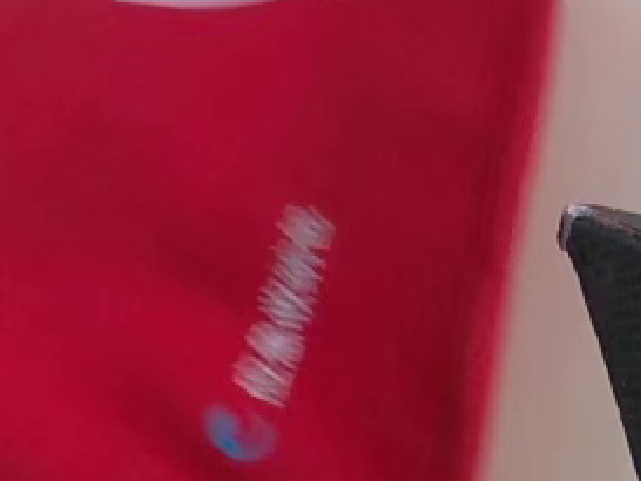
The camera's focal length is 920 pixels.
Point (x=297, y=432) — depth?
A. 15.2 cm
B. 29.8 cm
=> A
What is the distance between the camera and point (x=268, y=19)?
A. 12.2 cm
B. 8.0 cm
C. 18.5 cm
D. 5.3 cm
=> C
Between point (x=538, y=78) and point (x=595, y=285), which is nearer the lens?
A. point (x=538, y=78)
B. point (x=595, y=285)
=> B
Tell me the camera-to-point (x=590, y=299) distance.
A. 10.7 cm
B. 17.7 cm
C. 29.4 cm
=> A
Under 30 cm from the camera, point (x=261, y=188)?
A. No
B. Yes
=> B
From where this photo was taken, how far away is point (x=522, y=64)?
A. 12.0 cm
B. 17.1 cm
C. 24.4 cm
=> B
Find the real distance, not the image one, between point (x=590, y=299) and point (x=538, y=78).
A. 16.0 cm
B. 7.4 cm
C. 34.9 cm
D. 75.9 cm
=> B
